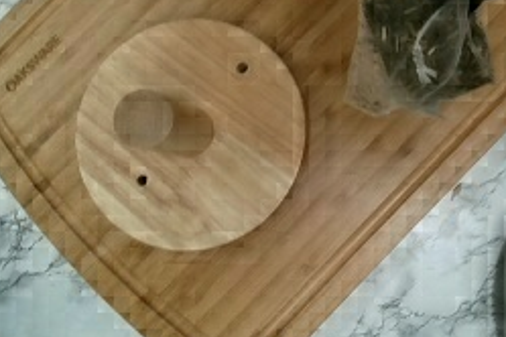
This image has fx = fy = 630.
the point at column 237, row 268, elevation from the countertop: 2 cm
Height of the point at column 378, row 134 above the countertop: 2 cm
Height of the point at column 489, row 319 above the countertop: 0 cm
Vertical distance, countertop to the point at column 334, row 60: 2 cm
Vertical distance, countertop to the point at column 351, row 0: 2 cm
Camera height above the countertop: 41 cm
